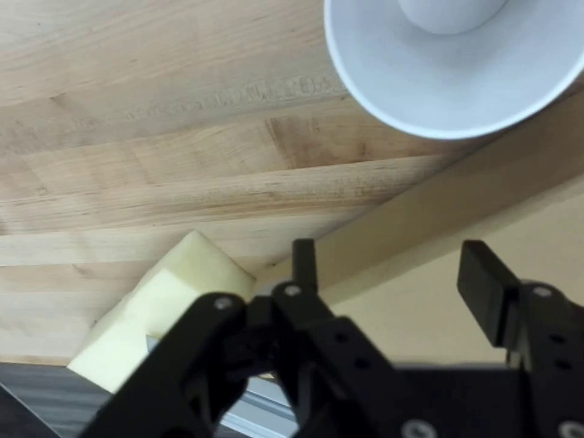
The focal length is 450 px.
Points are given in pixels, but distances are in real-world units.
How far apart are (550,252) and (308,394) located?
0.173m

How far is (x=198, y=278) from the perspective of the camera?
379mm

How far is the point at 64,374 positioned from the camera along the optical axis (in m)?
2.715

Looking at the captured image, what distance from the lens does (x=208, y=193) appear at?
1.223 ft

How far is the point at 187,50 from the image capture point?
11.71 inches

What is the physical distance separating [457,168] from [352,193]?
8.1cm

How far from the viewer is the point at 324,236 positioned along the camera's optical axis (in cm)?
36.6

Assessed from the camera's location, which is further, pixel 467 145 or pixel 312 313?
pixel 467 145

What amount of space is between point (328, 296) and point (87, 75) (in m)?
0.234

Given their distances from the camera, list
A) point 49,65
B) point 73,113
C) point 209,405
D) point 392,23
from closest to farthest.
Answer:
point 209,405, point 392,23, point 49,65, point 73,113

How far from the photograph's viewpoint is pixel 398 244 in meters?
0.267

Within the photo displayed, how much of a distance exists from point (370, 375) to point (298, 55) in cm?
23.7

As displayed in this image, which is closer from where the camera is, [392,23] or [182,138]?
[392,23]

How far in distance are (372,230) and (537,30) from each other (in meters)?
0.158

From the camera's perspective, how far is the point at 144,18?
29.1cm

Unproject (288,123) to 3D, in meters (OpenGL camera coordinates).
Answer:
(-0.002, 0.067, -0.312)

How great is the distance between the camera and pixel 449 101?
18.7cm

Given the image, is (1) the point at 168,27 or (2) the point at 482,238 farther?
(1) the point at 168,27

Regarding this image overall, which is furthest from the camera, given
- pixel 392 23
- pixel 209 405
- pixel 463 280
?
pixel 392 23

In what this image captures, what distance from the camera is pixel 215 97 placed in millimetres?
315

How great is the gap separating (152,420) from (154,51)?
0.909 ft

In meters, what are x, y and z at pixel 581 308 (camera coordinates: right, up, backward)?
(0.081, -0.025, -0.123)

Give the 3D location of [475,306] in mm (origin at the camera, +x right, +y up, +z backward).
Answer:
(64, -31, -153)
